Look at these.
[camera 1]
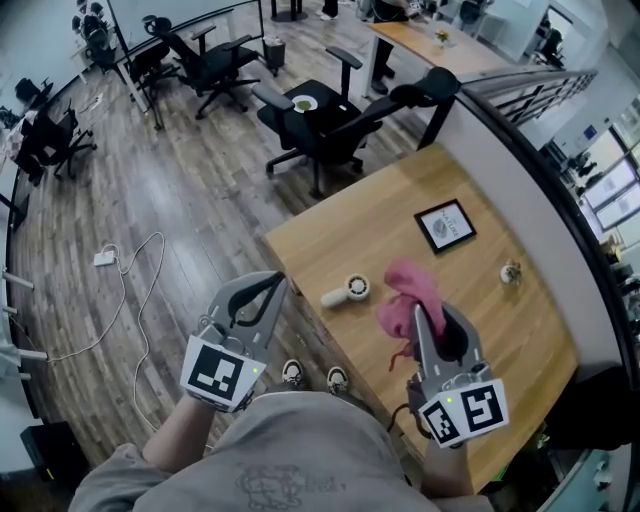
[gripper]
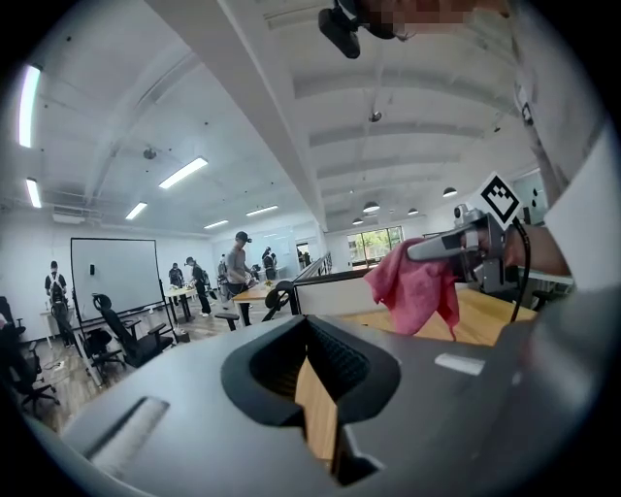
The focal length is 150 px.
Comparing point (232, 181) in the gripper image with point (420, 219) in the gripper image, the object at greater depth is point (420, 219) in the gripper image.
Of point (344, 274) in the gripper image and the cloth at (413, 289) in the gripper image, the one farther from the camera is point (344, 274) in the gripper image.
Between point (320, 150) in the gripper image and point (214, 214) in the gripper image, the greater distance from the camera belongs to point (214, 214) in the gripper image.
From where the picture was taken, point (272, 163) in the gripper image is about 12.1 ft away.
